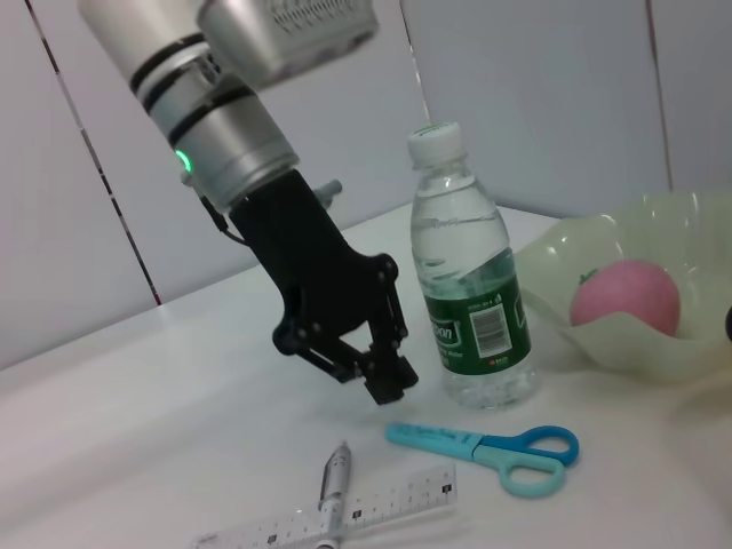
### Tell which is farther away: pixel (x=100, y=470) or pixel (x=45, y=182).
pixel (x=45, y=182)

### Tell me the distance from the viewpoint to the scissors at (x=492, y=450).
15.7 in

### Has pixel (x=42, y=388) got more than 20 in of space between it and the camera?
yes

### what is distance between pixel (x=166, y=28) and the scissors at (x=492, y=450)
11.2 in

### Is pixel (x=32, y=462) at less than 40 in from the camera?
yes

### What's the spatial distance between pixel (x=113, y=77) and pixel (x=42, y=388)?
13.1 in

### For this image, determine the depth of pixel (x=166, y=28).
13.6 in

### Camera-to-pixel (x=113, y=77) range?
29.5 in

